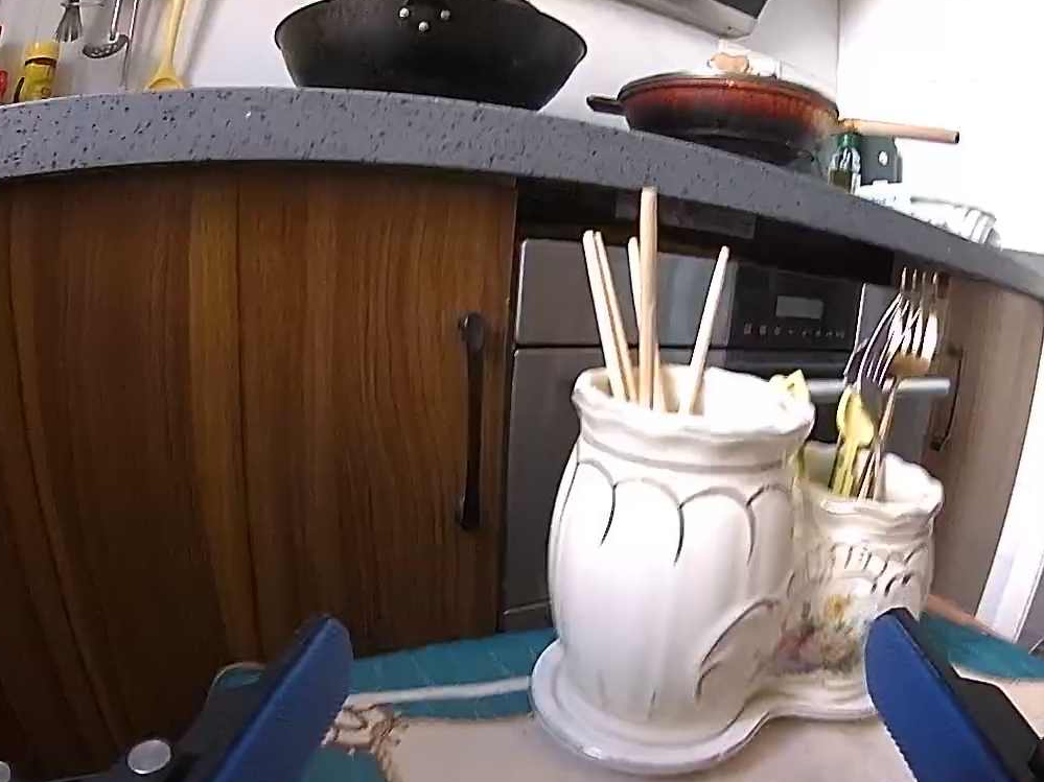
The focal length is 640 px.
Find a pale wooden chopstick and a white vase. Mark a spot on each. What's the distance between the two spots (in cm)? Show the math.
Pale wooden chopstick: pixel (694, 387), depth ≈ 25.4 cm
White vase: pixel (671, 558), depth ≈ 19.8 cm
Difference across the image ≈ 6.0 cm
Depth difference = 25.4 − 19.8 = 5.6 cm
Distance = √(difference across the image² + depth difference²) = √(6.0² + 5.6²) = 8.2 cm
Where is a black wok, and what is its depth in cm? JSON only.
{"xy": [444, 34], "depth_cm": 50.1}
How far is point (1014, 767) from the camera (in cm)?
6.1
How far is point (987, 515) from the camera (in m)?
1.01
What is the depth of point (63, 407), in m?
0.29
